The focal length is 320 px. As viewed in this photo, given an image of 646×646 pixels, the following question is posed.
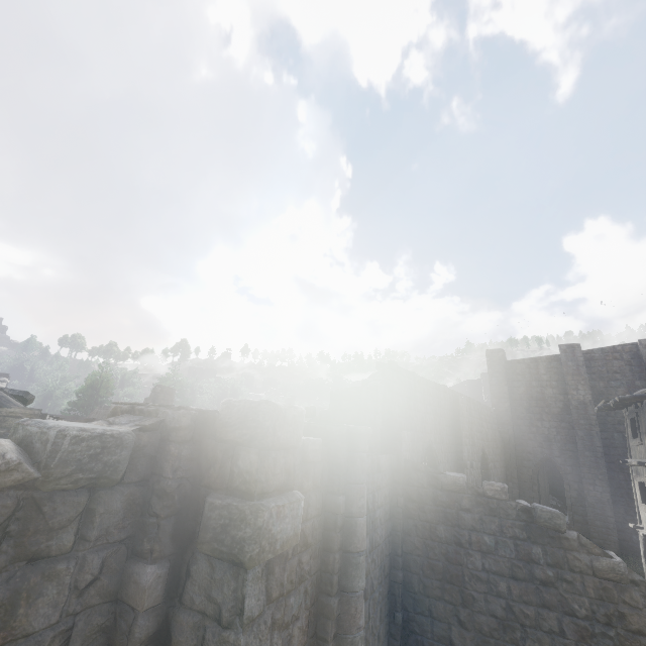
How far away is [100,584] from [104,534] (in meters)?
0.40

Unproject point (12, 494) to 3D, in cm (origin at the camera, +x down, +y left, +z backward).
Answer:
(121, 219, -228)

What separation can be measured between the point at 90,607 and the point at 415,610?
10.2m

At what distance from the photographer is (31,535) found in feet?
7.74

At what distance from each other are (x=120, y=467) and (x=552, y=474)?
36989 mm

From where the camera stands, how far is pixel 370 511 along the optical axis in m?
8.72

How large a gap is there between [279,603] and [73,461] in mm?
2320

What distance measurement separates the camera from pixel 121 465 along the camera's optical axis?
287 centimetres

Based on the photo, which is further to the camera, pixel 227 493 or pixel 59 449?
pixel 227 493

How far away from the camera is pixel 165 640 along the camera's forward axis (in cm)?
285

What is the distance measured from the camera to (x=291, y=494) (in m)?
3.42

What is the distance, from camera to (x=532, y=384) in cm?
2450

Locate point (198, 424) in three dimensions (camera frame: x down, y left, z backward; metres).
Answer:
(1.08, 1.33, -3.44)

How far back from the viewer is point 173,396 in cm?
2070

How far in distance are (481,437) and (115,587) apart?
21736mm

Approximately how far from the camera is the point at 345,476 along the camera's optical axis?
6.78 metres

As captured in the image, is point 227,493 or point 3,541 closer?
point 3,541

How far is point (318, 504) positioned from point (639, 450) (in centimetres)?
1692

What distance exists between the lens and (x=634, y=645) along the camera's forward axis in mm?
7477

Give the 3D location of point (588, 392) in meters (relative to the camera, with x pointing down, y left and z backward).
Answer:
(4.71, -18.12, -22.00)

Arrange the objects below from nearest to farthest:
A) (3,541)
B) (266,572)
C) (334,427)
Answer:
(3,541)
(266,572)
(334,427)

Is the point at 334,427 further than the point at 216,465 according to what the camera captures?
Yes

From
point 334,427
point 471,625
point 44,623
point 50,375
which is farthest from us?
point 50,375
